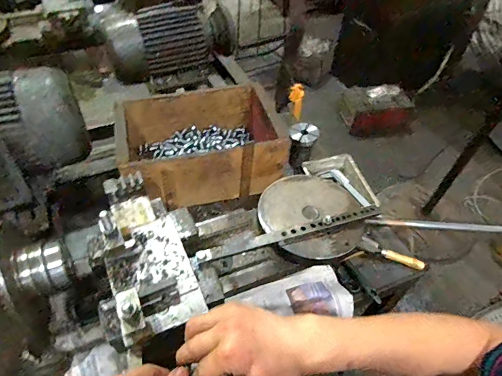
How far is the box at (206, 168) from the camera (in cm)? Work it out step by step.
Edge pixels: (116, 160), (288, 135)
Actual size parallel to the image plane ≈ 41.1 cm
Apparent size = √((288 - 116)² + (160 - 135)²) = 174 px
Focal length ≈ 350 px
Distance from the camera = focal length × actual size / apparent size = 350 × 41.1 / 174 = 82.7 cm
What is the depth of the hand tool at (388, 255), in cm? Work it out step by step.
Edge pixels: (360, 241), (424, 270)
Actual size parallel to the image plane ≈ 14.7 cm
Apparent size = √((424 - 360)² + (270 - 241)²) = 70 px
Distance from the camera = focal length × actual size / apparent size = 350 × 14.7 / 70 = 73.5 cm
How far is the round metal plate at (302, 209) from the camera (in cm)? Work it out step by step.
Edge pixels: (257, 207), (361, 207)
Actual size parallel to the image plane ≈ 18.9 cm
Apparent size = 361 - 257 = 104 px
Distance from the camera = focal length × actual size / apparent size = 350 × 18.9 / 104 = 63.6 cm
